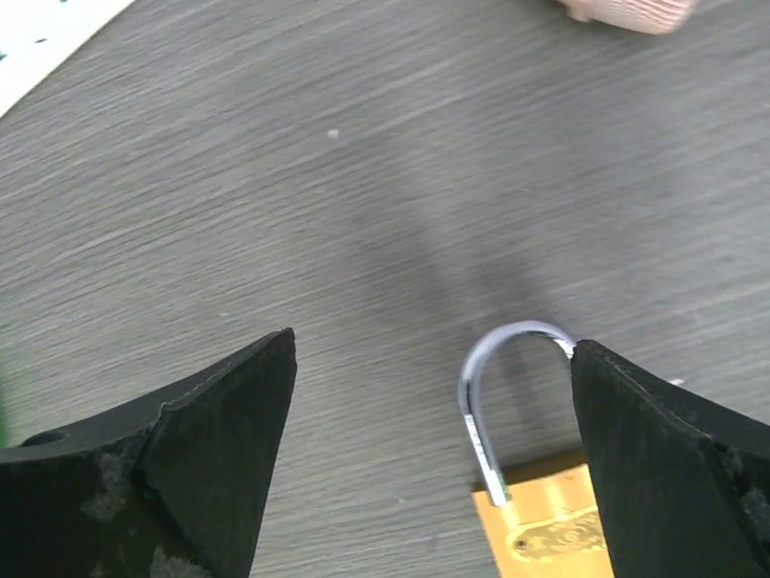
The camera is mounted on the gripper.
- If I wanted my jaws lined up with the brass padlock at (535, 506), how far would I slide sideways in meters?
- Right by 0.041 m.
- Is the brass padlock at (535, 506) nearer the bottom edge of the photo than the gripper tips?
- Yes.
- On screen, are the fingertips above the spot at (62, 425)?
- Yes.
